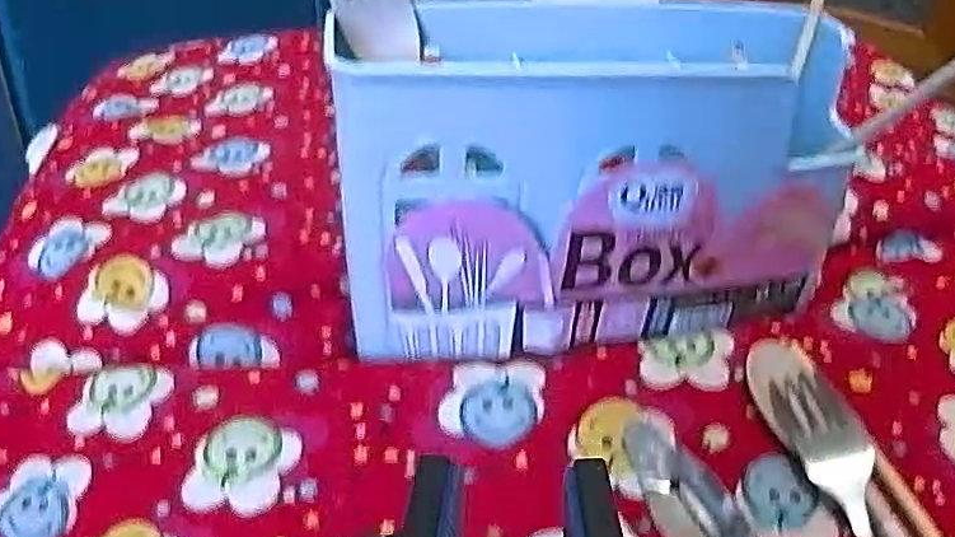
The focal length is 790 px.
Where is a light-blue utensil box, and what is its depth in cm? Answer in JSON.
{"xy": [589, 172], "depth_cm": 24.2}
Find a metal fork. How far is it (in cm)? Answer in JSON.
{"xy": [801, 407], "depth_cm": 24.9}
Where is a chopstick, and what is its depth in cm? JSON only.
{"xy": [900, 494], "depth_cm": 22.4}
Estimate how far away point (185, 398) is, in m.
0.256
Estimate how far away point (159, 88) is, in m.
0.454
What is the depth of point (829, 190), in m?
0.274
